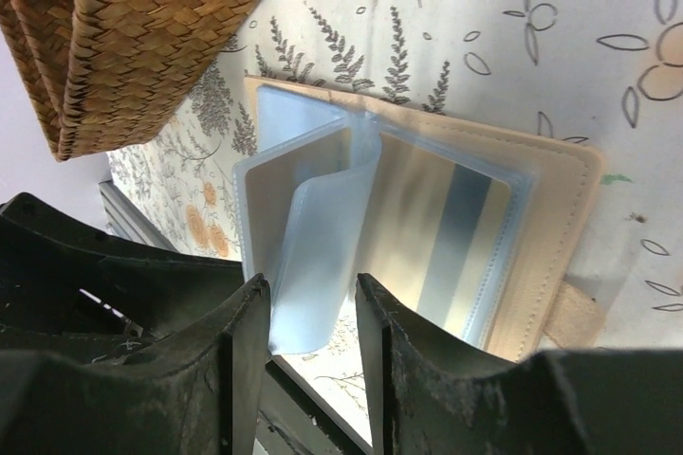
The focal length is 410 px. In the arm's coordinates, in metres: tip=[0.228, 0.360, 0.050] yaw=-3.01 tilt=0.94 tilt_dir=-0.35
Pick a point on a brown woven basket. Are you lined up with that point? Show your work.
Brown woven basket: pixel (114, 56)
Going straight down, the gripper lands at: (321, 278)
Offset right in the image ≈ -0.123 m
Offset up in the image ≈ 0.071 m
Image right, in the arm's axes = (cos(yaw), sin(yaw)) = (cos(-3.01), sin(-3.01)) = (-0.991, -0.131)
Image up, in the arm's axes = (-sin(yaw), cos(yaw)) = (0.131, -0.991)
Move = offset right * image right + offset up * image up = -0.123 * (-0.991, -0.131) + 0.071 * (0.131, -0.991) = (0.131, -0.054) m
Goal = tip + move = (0.228, 0.360) + (0.131, -0.054) = (0.359, 0.306) m
Distance to move = sqrt(0.131^2 + (-0.054)^2) = 0.142 m
Lined up (within 0.02 m)? 0.142 >= 0.02, so no
